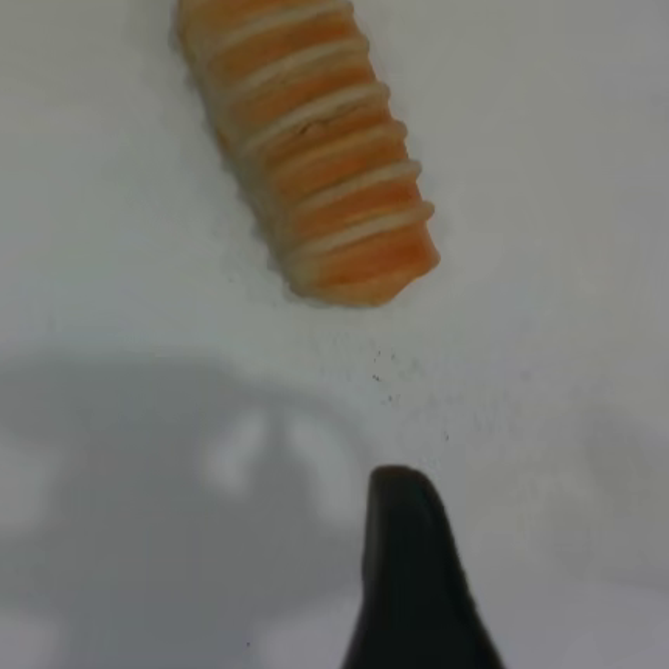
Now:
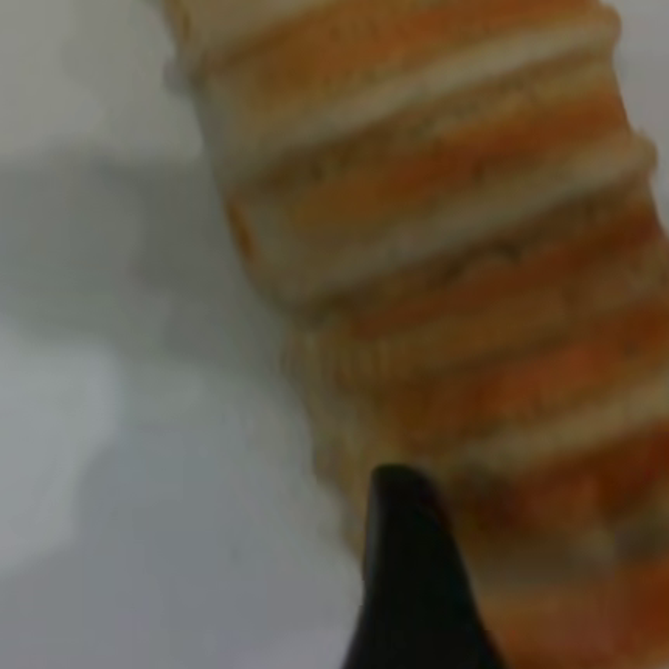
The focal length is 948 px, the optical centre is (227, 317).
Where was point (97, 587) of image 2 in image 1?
[148, 348]
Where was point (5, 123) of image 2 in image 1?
[96, 161]
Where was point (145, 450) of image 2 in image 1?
[164, 292]
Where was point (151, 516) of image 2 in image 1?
[169, 318]
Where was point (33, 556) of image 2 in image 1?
[121, 336]
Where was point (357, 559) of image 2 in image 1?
on the gripper
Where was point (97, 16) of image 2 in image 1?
[130, 115]
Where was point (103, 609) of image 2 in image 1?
[152, 357]
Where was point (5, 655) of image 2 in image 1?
[113, 377]
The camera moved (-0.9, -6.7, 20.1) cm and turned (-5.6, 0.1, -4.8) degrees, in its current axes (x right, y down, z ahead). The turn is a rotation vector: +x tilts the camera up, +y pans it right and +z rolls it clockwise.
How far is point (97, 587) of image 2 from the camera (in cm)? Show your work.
Match in image 1: (148, 348)
Lens distortion: small
With the camera's turn undone = (148, 348) rotated by (5.6, -0.1, 4.8) degrees = (148, 249)
Disparity in y = 249 - 587 = -338 px
Pixels from centre = 249 - 317 = -68 px
Depth = (focal length × move down - pixels from centre × move ahead) / disparity = (948 × (-6.7) - (-68) × 20.1) / (-338) = (-6351.6 - (-1366.8)) / (-338) = -4984.8 / (-338) = 14.7 cm
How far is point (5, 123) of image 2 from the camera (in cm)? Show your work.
Match in image 1: (96, 161)
Lens distortion: small
With the camera's turn undone = (96, 161) rotated by (5.6, -0.1, 4.8) degrees = (109, 53)
Disparity in x = 109 - 5 = 104 px
Pixels from centre = 109 - 227 = -118 px
Depth = (focal length × move right - pixels from centre × move ahead) / disparity = (948 × (-0.9) - (-118) × 20.1) / 104 = (-853.2 - (-2371.8)) / 104 = 1518.6 / 104 = 14.6 cm
